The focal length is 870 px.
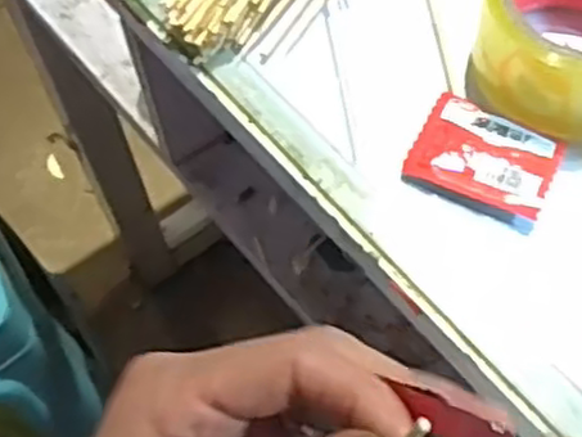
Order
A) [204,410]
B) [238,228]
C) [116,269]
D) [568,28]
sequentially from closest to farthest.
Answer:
1. [204,410]
2. [568,28]
3. [238,228]
4. [116,269]

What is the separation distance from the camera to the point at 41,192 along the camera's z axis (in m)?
1.302

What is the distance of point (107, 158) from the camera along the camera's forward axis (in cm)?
108.3

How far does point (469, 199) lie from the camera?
1.367 feet

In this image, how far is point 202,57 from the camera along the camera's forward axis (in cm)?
46.6

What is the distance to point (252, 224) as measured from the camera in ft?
1.991

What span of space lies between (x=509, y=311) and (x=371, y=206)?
0.272ft

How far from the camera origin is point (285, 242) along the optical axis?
59.7cm

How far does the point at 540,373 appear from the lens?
0.376 m

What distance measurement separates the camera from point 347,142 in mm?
444

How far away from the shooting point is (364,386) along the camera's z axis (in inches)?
7.98

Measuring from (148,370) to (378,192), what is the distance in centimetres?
22.3

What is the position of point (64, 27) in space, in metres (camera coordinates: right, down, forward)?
(-0.172, -0.147, 0.697)

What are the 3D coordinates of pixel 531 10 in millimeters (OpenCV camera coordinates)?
(133, -115, 471)

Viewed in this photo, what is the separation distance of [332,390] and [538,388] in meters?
0.198

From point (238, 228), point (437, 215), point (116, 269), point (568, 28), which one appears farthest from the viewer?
point (116, 269)

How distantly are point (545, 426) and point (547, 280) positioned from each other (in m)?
0.071

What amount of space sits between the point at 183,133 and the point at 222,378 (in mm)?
417

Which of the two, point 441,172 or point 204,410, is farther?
point 441,172

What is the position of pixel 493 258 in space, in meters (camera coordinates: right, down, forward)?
(0.095, 0.019, 0.404)

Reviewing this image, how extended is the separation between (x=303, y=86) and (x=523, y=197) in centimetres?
13.1

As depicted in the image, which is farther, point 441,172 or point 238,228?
point 238,228

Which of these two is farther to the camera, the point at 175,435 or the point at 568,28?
the point at 568,28
